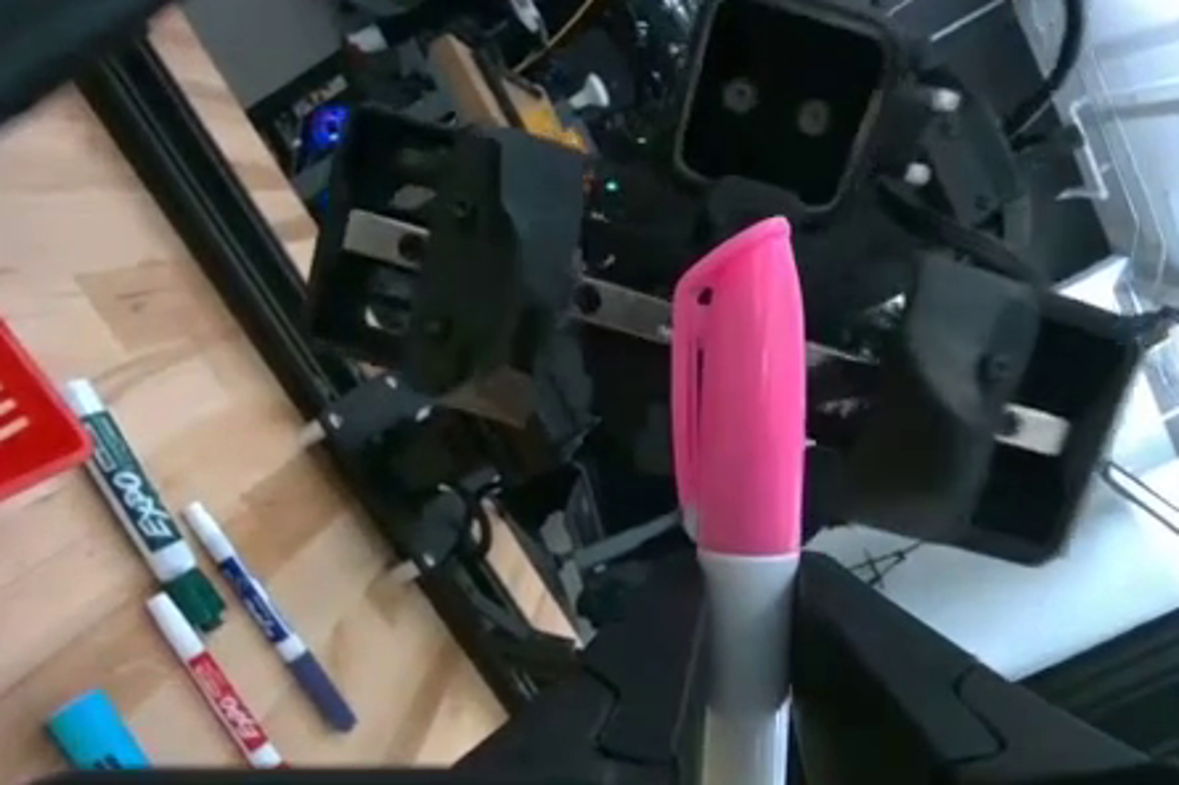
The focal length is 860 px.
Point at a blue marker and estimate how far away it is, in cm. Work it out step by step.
Position in the image: (292, 651)
Opposite edges: (188, 505), (348, 727)
Size in the image = sqrt((348 - 188)^2 + (727 - 505)^2) = 274 px
Actual size: about 13.6 cm
Distance from the camera = focal length * actual size / size in the image = 860 * 13.6 / 274 = 42.7 cm
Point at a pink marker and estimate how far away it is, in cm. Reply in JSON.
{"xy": [740, 391], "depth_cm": 9.7}
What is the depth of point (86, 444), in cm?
30.1
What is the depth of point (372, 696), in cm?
48.4
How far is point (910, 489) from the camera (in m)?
0.184
